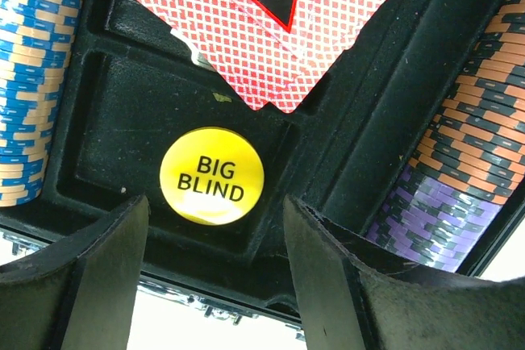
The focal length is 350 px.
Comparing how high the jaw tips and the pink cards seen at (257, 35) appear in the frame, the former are lower.
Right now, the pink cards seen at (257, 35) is 8 cm from the gripper tips.
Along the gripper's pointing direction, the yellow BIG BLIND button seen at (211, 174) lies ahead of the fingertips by 3 cm.
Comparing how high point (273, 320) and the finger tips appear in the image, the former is lower.
